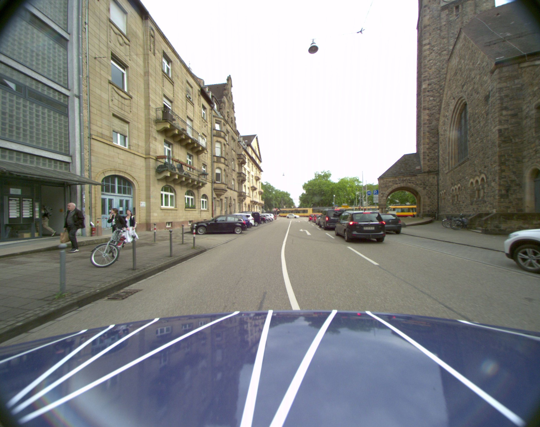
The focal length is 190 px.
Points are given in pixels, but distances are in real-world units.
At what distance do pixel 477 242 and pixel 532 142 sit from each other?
23.9 ft

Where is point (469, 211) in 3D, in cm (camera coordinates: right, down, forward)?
(1701, -33, 1627)

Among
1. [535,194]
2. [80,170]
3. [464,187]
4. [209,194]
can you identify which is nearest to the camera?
[80,170]

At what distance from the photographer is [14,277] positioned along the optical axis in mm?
4615

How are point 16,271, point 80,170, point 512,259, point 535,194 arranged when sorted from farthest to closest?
1. point 535,194
2. point 80,170
3. point 16,271
4. point 512,259

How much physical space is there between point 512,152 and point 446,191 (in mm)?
12103

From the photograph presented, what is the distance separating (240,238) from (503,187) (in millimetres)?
17157

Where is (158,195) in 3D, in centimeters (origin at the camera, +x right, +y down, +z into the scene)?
(-857, -157, 1446)

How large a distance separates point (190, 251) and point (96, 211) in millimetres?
6750

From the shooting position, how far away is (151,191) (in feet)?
45.2

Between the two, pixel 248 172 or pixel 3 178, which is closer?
pixel 3 178

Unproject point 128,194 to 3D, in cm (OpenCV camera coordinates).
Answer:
(-976, -142, 1299)

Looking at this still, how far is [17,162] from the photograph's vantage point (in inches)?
302

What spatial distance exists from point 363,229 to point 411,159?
2815 cm

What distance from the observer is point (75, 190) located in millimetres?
9357

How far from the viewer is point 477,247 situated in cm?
817

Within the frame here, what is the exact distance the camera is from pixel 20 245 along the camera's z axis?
7562 mm

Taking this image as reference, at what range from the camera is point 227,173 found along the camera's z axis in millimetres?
30527

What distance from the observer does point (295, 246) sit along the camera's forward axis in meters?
9.60

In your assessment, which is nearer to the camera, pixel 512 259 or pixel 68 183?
pixel 512 259

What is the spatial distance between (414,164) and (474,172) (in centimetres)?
1486

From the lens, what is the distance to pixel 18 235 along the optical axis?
9.80 m

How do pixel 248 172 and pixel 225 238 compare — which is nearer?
pixel 225 238
